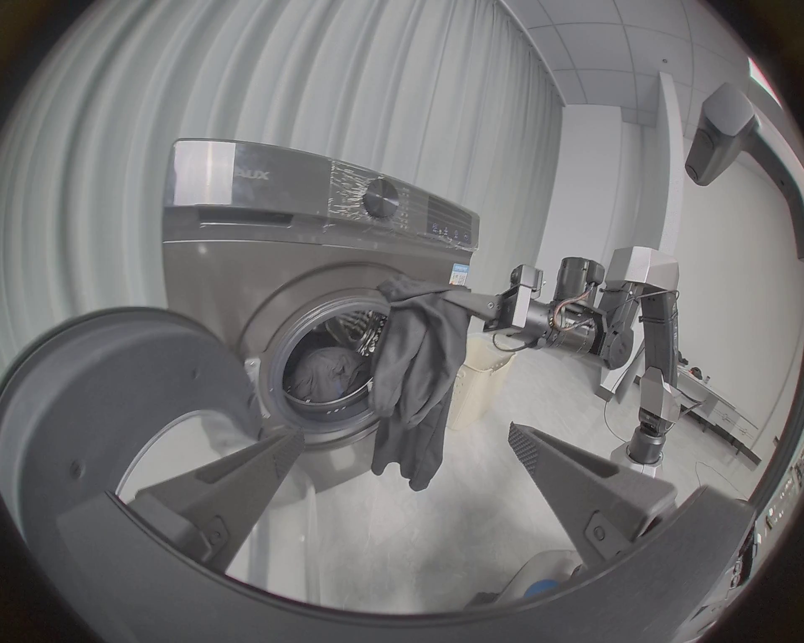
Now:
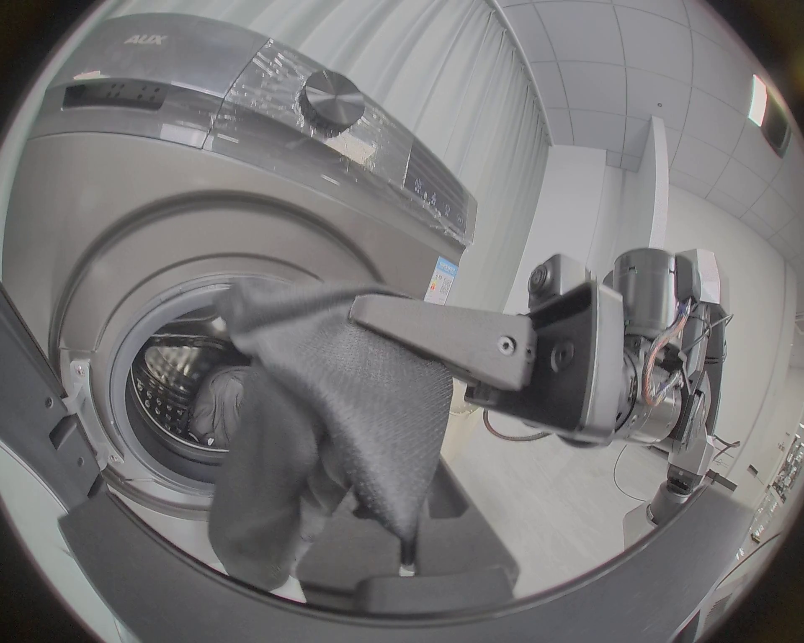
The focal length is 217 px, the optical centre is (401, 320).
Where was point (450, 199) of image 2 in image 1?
[457, 225]
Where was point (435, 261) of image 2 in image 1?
[452, 267]
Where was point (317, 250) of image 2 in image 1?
[383, 279]
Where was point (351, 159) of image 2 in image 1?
[396, 229]
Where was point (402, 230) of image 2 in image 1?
[428, 256]
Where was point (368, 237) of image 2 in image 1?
[409, 266]
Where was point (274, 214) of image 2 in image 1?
[361, 266]
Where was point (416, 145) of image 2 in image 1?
[430, 200]
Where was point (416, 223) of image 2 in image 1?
[436, 249]
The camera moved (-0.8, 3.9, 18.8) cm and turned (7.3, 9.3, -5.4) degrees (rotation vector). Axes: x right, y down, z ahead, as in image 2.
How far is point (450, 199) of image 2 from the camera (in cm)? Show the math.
Match in image 1: (457, 225)
Lens distortion: too large to triangulate
Depth ≈ 28.8 cm
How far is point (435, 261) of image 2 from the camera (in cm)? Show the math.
Match in image 1: (452, 267)
Lens distortion: small
Corrected for the turn = (452, 267) rotated by (-7.3, -9.3, 5.4) degrees = (418, 300)
Disparity in y = 300 - 261 = 39 px
Pixels from centre = 300 - 320 = -20 px
Depth = (focal length * move down - pixels from centre * move ahead) / disparity = (217 * 3.9 - (-20) * 18.8) / 39 = (846.3 - (-376)) / 39 = 1222.3 / 39 = 31.3 cm
